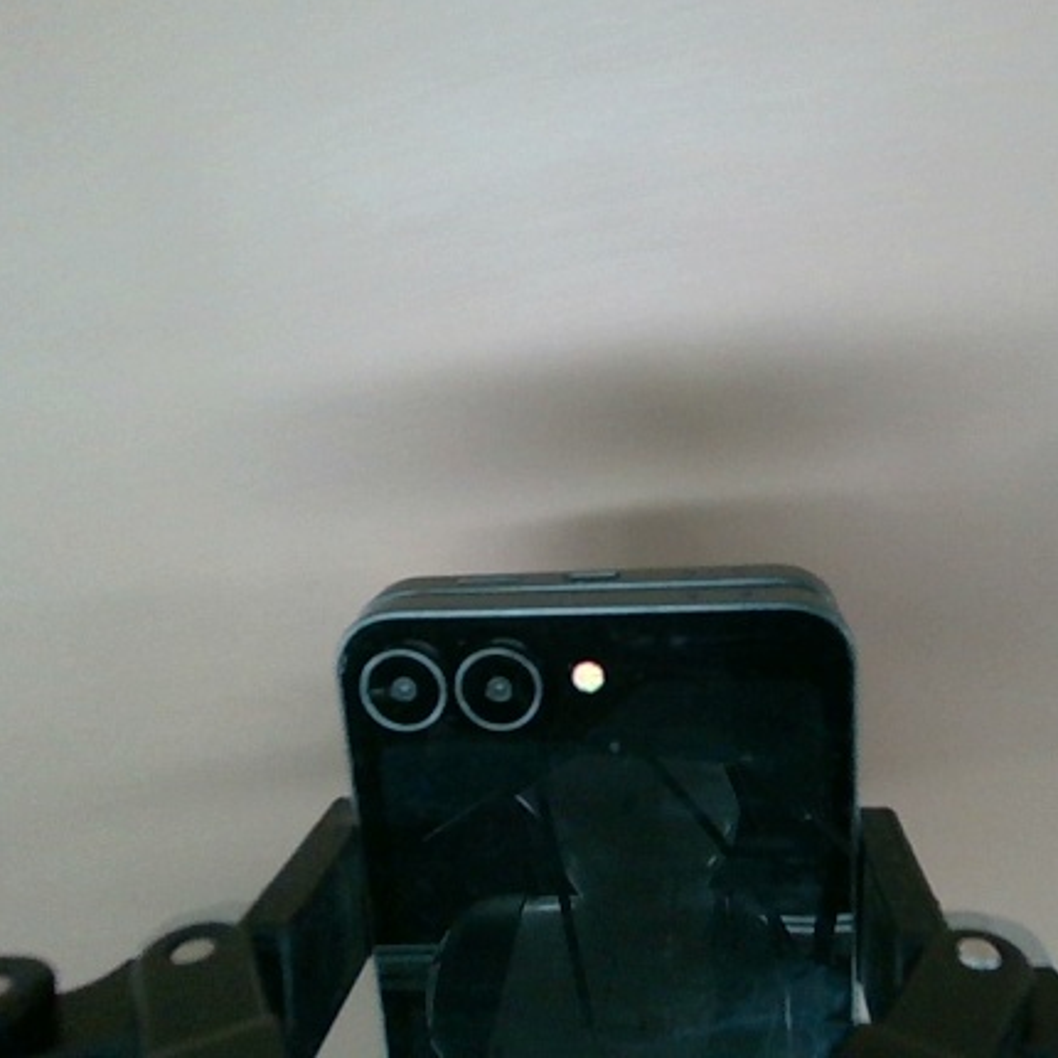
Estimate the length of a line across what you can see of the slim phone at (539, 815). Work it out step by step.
Physical span ≈ 7.3 cm
Endpoints: (360, 819), (857, 810)
Span in the image = √((857 − 360)² + (819 − 810)²) = 497 px
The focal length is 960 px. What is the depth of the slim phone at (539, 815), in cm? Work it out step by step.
Depth = focal length × physical span / span in the image = 960 × 7.3 / 497 = 14.1 cm
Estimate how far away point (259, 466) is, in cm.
23.8
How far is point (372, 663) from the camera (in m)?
0.135
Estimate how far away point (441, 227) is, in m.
0.228
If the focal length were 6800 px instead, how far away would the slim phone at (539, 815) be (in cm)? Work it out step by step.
Depth = focal length × physical span / span in the image = 6800 × 7.3 / 497 = 99.9 cm
